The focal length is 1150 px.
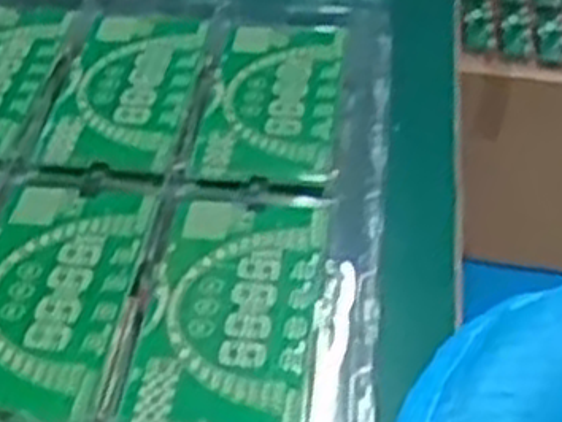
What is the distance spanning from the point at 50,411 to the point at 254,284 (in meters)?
0.170

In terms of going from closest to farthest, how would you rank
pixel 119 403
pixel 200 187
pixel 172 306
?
pixel 119 403
pixel 172 306
pixel 200 187

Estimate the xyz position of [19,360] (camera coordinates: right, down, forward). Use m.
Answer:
(-0.164, 0.094, 0.717)

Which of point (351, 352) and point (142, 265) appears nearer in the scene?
point (351, 352)

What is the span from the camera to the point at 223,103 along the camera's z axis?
963 mm

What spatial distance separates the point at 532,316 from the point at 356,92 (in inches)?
25.49

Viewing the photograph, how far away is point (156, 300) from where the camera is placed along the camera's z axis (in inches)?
30.37

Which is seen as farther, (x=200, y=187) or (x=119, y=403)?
(x=200, y=187)

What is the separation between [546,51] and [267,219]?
107.6 centimetres

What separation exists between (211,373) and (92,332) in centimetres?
8.7

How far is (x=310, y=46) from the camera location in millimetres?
1017

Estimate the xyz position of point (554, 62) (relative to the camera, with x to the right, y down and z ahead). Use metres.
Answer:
(0.412, -0.222, 1.771)

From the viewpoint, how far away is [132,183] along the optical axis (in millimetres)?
880

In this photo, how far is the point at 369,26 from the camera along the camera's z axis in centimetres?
103.4

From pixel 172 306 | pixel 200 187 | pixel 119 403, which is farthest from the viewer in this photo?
pixel 200 187

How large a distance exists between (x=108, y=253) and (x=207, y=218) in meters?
0.082

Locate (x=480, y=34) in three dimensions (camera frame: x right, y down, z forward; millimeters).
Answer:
(300, -265, 1775)

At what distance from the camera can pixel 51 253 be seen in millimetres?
796

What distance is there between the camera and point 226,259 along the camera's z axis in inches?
31.70

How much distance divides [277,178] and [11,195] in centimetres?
19.9

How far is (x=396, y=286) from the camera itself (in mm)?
1380

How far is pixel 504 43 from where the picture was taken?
70.11 inches
